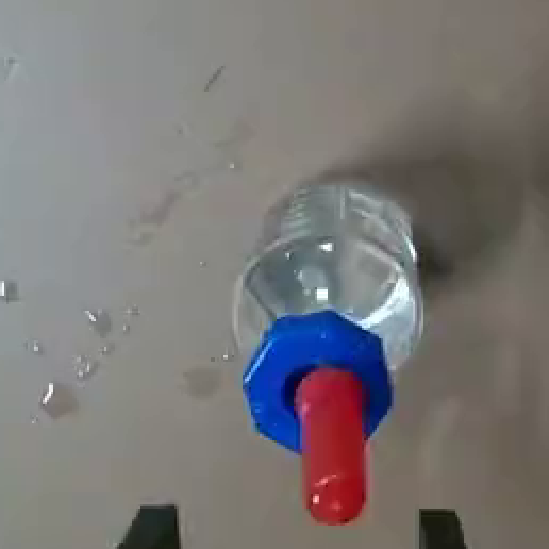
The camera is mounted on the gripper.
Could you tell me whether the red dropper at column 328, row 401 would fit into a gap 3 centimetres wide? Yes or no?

Yes.

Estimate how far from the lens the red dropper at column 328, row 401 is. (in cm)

18.4 centimetres.

